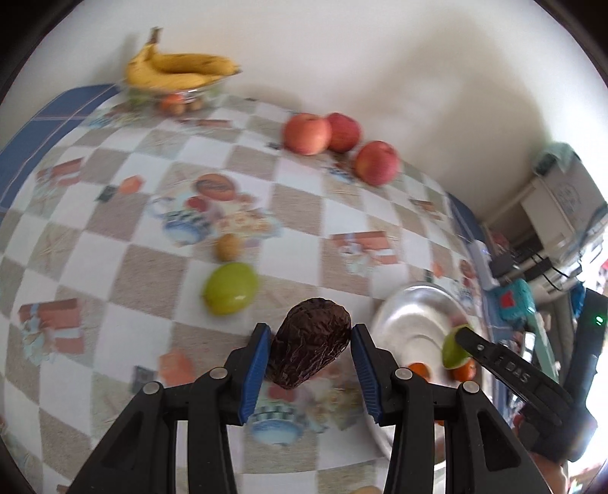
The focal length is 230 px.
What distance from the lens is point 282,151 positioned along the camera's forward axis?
1.023ft

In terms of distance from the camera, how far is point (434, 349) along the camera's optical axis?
26.2 cm

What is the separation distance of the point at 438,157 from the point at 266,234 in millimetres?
487

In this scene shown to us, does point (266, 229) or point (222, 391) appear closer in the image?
point (222, 391)

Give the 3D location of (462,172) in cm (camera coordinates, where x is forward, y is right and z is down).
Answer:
(48.2, 41.1, -25.2)

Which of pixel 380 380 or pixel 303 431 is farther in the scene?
pixel 303 431

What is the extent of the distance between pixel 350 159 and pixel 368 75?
18.6 centimetres

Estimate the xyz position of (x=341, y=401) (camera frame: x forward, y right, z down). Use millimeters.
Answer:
(188, 31, 123)

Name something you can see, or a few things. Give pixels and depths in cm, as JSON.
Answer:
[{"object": "small brown fruit", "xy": [227, 247], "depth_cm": 19.4}, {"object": "dark wrinkled passion fruit", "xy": [310, 342], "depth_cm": 11.2}, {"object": "metal bowl", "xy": [414, 315], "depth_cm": 26.8}]

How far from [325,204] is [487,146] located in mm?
499

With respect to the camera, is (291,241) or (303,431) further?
(291,241)

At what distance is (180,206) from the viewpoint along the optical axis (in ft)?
0.684

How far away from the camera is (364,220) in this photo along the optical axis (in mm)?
302

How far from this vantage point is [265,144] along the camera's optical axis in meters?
0.305

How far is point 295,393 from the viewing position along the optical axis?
0.176m

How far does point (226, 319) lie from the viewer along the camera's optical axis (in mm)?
183

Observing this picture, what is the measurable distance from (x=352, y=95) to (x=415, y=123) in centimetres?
15.1

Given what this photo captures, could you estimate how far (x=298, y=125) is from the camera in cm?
28.7
